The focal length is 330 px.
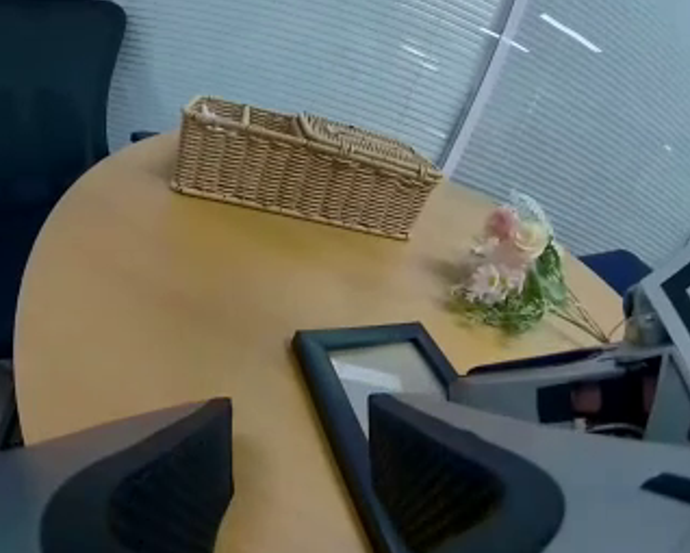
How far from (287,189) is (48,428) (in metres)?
0.292

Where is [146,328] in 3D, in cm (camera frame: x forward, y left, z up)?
(17.7, 11.9, -3.4)

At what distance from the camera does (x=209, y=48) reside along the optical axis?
0.679 meters

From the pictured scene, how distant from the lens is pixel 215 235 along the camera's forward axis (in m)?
0.277

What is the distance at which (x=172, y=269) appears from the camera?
22.3 centimetres

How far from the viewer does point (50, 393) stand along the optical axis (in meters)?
0.121

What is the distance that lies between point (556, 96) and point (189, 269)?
983 millimetres

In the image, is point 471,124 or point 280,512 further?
point 471,124

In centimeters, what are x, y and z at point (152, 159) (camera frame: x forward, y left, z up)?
(34.4, 23.6, 14.4)

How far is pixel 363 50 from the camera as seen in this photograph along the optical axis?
699 millimetres

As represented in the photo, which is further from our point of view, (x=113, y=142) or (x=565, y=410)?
(x=113, y=142)

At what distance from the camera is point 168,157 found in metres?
0.362

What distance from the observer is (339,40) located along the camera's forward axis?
68.2cm

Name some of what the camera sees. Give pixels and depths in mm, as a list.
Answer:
- black office chair (20,157): 517 mm

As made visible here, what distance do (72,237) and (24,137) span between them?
0.688 meters

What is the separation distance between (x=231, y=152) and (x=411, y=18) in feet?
2.215

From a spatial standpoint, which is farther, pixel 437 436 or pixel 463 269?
pixel 463 269

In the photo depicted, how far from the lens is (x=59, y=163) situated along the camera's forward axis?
593 millimetres
